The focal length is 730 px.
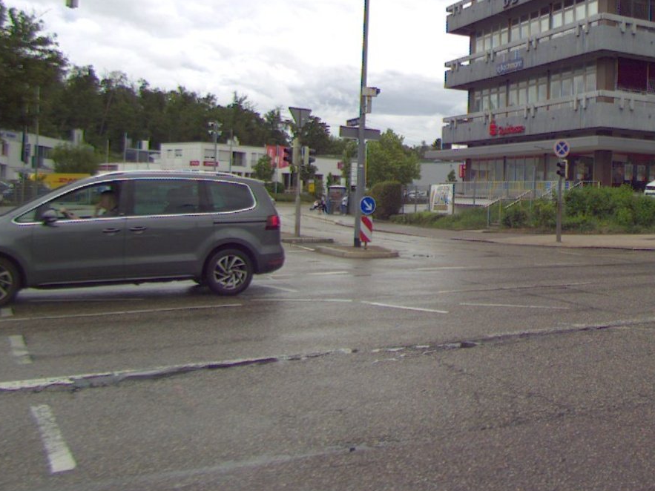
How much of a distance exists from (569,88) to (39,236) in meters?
34.9

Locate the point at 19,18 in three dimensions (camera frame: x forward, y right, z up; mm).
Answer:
(44482, -16951, 12413)

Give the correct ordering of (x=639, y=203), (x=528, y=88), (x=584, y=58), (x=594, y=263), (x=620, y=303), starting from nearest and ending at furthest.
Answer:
1. (x=620, y=303)
2. (x=594, y=263)
3. (x=639, y=203)
4. (x=584, y=58)
5. (x=528, y=88)

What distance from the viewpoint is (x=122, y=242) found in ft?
34.7

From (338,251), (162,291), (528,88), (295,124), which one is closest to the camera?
(162,291)

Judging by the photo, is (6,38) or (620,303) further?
(6,38)

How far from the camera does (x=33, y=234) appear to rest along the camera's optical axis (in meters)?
10.3

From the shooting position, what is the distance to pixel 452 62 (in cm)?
4967

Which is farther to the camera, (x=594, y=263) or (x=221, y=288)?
(x=594, y=263)

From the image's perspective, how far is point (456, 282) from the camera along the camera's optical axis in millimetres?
11434

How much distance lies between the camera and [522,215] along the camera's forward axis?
30851 millimetres

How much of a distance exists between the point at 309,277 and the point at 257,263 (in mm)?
1177

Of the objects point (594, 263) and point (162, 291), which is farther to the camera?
point (594, 263)

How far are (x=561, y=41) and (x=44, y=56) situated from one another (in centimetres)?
3104

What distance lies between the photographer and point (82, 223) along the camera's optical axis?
10.5 metres

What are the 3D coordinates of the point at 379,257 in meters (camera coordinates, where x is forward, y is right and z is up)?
(15.87, 1.15, -0.26)

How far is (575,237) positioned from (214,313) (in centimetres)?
1630

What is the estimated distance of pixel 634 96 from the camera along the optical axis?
37445 millimetres

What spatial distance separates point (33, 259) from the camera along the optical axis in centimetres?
1039

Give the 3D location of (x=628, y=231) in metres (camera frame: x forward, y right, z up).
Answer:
(25.93, 11.24, 0.44)

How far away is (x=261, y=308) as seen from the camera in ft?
36.8

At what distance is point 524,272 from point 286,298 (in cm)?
444

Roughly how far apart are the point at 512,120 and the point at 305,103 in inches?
848
